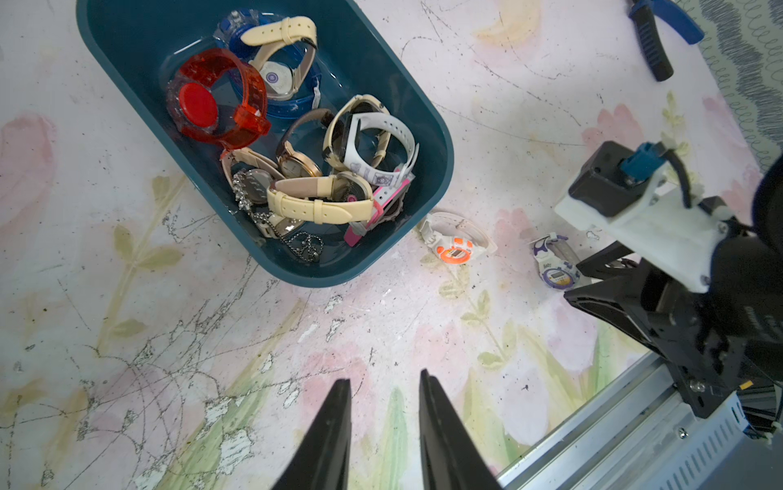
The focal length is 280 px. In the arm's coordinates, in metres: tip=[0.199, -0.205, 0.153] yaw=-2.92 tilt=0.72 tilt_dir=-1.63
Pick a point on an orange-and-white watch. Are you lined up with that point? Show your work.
Orange-and-white watch: at (454, 248)
Going straight down, the gripper lands at: (344, 341)
Gap right in the image ≈ 0.088 m
Gap up in the image ≈ 0.072 m
Image right, in the arm's axes = (cos(yaw), sin(yaw)) = (cos(-2.92), sin(-2.92)) = (-0.976, -0.220)
Image up, in the arm's axes = (-sin(yaw), cos(yaw)) = (0.220, -0.976)
Move = gap right × image right + gap up × image up = 0.088 × (-0.976, -0.220) + 0.072 × (0.220, -0.976) = (-0.070, -0.090) m
New position = tip + move = (0.199, -0.205) + (-0.070, -0.090) = (0.129, -0.295) m
Length of the move = √((-0.070)² + (-0.090)²) = 0.114 m
Lined up (within 0.02 m)? 0.114 ≥ 0.02, so no
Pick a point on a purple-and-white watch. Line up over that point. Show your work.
Purple-and-white watch: at (556, 272)
Going straight down, the gripper lands at: (344, 341)
Gap right in the image ≈ 0.201 m
Gap up in the image ≈ 0.057 m
Image right, in the arm's axes = (cos(yaw), sin(yaw)) = (cos(-2.92), sin(-2.92)) = (-0.976, -0.220)
Image up, in the arm's axes = (-sin(yaw), cos(yaw)) = (0.220, -0.976)
Move = gap right × image right + gap up × image up = 0.201 × (-0.976, -0.220) + 0.057 × (0.220, -0.976) = (-0.184, -0.100) m
New position = tip + move = (0.199, -0.205) + (-0.184, -0.100) = (0.015, -0.305) m
Length of the move = √((-0.184)² + (-0.100)²) = 0.209 m
Lined up already (within 0.02 m)? 0.209 ≥ 0.02, so no
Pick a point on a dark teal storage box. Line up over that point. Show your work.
Dark teal storage box: at (441, 127)
Going straight down, the gripper lands at: (344, 341)
Gap right in the image ≈ 0.061 m
Gap up in the image ≈ 0.151 m
Image right, in the arm's axes = (cos(yaw), sin(yaw)) = (cos(-2.92), sin(-2.92)) = (-0.976, -0.220)
Image up, in the arm's axes = (-sin(yaw), cos(yaw)) = (0.220, -0.976)
Move = gap right × image right + gap up × image up = 0.061 × (-0.976, -0.220) + 0.151 × (0.220, -0.976) = (-0.026, -0.161) m
New position = tip + move = (0.199, -0.205) + (-0.026, -0.161) = (0.173, -0.366) m
Length of the move = √((-0.026)² + (-0.161)²) = 0.163 m
Lined up already (within 0.02 m)? 0.163 ≥ 0.02, so no
